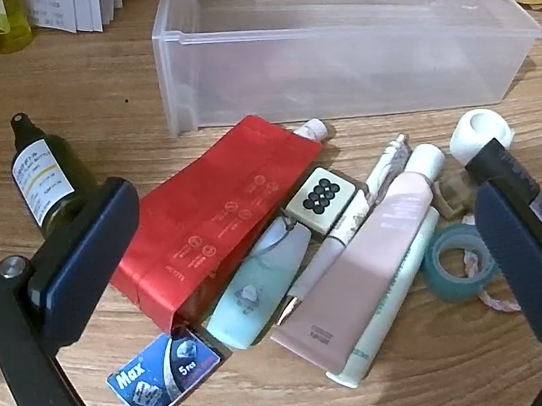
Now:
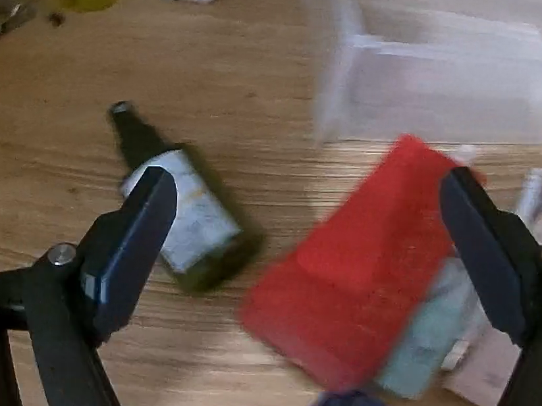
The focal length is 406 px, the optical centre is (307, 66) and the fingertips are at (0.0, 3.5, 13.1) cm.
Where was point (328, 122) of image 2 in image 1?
[175, 112]
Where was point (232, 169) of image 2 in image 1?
[106, 159]
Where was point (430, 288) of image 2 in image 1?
[254, 246]
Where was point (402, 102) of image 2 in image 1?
[255, 90]
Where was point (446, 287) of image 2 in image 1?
[272, 245]
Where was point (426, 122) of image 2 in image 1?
[281, 104]
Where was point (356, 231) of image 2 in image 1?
[182, 197]
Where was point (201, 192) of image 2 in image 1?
[52, 167]
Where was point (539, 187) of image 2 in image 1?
[396, 153]
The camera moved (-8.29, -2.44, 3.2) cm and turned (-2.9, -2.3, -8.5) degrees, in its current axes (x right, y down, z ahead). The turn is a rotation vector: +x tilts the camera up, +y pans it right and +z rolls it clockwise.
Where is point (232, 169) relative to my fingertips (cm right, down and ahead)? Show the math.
Same point in image 1: (106, 159)
Lens distortion: too large to triangulate
Depth ≈ 19.8 cm
Right of the camera ≈ -3.8 cm
Down from the camera ≈ 5.2 cm
Offset = (right, down, depth) - fingertips = (-3.8, 5.2, 19.8) - (0.0, 3.5, 13.1) = (-3.8, 1.7, 6.7) cm
Would the fingertips close on that exact spot? no
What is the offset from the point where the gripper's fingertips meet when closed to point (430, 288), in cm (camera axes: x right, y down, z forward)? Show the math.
Same point in image 1: (254, 246)
Lens distortion: too large to triangulate
Depth ≈ 15.4 cm
Right of the camera ≈ 5.4 cm
Down from the camera ≈ 9.8 cm
Offset = (right, down, depth) - fingertips = (5.4, 9.8, 15.4) - (0.0, 3.5, 13.1) = (5.4, 6.3, 2.3) cm
Would the fingertips close on that exact spot? no
